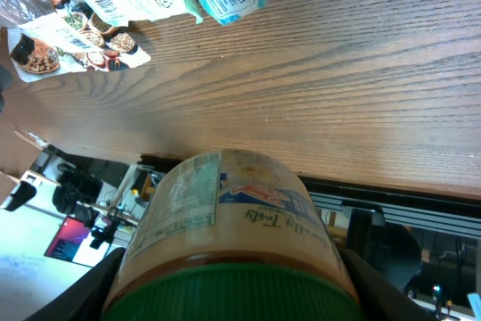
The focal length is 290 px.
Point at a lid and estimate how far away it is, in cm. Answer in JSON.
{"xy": [223, 291], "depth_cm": 5.9}
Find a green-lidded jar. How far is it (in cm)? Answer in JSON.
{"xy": [231, 259], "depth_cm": 6.4}
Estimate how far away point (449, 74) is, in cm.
16.6
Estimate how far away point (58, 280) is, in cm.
406.2
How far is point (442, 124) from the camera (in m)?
0.20
